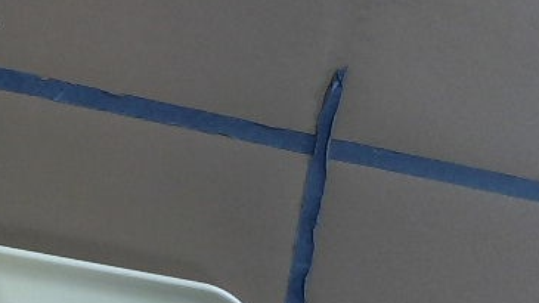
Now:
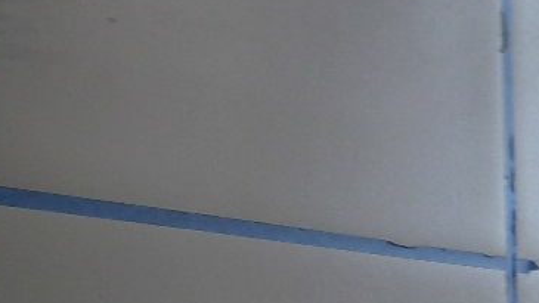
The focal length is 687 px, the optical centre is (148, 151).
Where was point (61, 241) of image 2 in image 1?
[443, 211]
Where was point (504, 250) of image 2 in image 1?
out of view
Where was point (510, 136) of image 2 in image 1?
out of view
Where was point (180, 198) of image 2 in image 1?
out of view
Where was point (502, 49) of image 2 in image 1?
out of view
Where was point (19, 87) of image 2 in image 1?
[402, 38]
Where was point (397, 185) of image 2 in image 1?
out of view
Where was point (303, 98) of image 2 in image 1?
out of view
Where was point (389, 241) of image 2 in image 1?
out of view
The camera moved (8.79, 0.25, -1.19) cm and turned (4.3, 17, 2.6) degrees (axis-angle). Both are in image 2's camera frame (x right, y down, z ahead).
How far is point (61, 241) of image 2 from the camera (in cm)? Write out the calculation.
Same point in image 1: (443, 211)
Lens distortion: small
Without the rotation = (443, 211) rotated by (-4.3, -17, -2.6) degrees = (228, 249)
Parallax in x = 228 - 61 = 167 px
Pixels from centre = 228 - 148 = 80 px
Depth = (focal length * move right - pixels from centre * move ahead) / parallax = (687 * 8.79 - 80 * (-1.19)) / 167 = (6038.73 - (-95.2)) / 167 = 6133.93 / 167 = 36.7 cm
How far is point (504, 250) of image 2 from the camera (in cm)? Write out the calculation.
Same point in image 1: out of view, so can't triangulate
Depth by eye ≈ 49.6 cm
